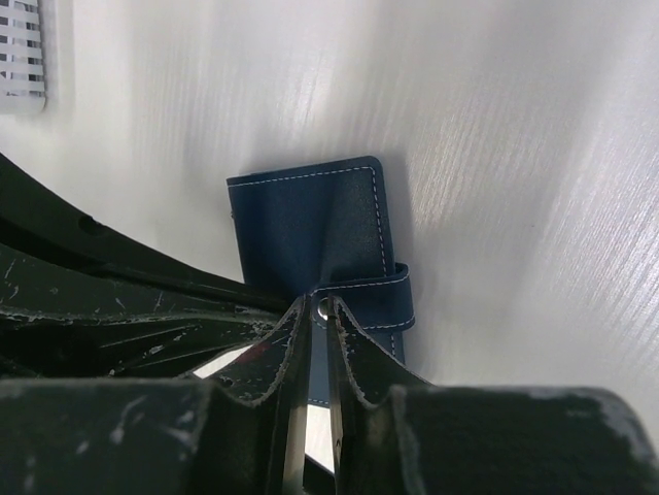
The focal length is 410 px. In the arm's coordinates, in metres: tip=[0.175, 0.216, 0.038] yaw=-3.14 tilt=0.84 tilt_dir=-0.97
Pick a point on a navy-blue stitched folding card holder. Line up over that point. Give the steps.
Navy-blue stitched folding card holder: pixel (312, 224)
Going straight down, the gripper lands at: (354, 286)
Error right in the picture ≈ -0.012 m
Error up in the picture ≈ 0.027 m
Picture right, in the arm's axes = (cos(yaw), sin(yaw)) = (cos(-3.14), sin(-3.14)) = (-1.000, -0.002)
Picture up, in the arm's axes = (-sin(yaw), cos(yaw)) = (0.002, -1.000)
Move = error right × picture right + error up × picture up = -0.012 × (-1.000, -0.002) + 0.027 × (0.002, -1.000) = (0.012, -0.027) m
New position = tip + move = (0.175, 0.216) + (0.012, -0.027) = (0.187, 0.189) m
Distance to move = √(0.012² + (-0.027)²) = 0.030 m
Already lined up (within 0.02 m)? 0.030 ≥ 0.02, so no
